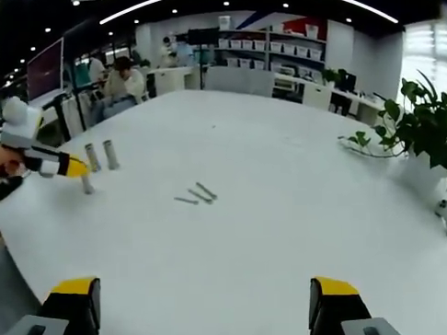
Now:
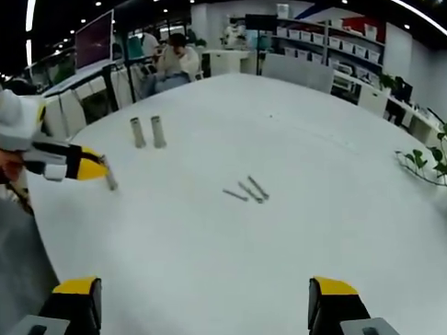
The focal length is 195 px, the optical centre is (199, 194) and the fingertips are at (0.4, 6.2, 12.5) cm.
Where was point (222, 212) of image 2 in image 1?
[177, 217]
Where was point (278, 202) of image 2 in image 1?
[228, 203]
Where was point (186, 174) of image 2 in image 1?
[140, 189]
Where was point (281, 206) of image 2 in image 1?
[233, 206]
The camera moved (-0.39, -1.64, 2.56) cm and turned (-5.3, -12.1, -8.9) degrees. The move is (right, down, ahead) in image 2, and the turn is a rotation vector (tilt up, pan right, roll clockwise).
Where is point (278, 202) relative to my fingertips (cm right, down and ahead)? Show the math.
In image 1: (228, 203)
Lens distortion: small
Corrected for the turn = (228, 203) rotated by (5.3, 12.1, 8.9) degrees = (271, 193)
Shift in y = 193 - 202 = -9 px, too small to triangulate
Estimated depth ≈ 26.6 cm
Right of the camera ≈ 11.4 cm
Down from the camera ≈ 1.2 cm
From the fingertips = (right, down, depth) - fingertips = (11.4, 1.2, 26.6) - (0.4, 6.2, 12.5) = (11.0, -5.0, 14.1) cm
Between the fingers? no
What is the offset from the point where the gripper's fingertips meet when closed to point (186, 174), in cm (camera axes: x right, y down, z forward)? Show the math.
In image 1: (140, 189)
Lens distortion: small
Corrected for the turn = (140, 189) rotated by (5.3, 12.1, 8.9) degrees = (185, 166)
Shift in y = 166 - 174 = -8 px, too small to triangulate
Estimated depth ≈ 32.5 cm
Right of the camera = (x - centre x) · depth / focal length = (186 - 199) · 32.5 / 195 = -2.2 cm
Down from the camera = (y - centre y) · depth / focal length = (174 - 194) · 32.5 / 195 = -3.3 cm
From the fingertips = (right, down, depth) - fingertips = (-2.2, -3.3, 32.5) - (0.4, 6.2, 12.5) = (-2.6, -9.5, 20.0) cm
Between the fingers? no
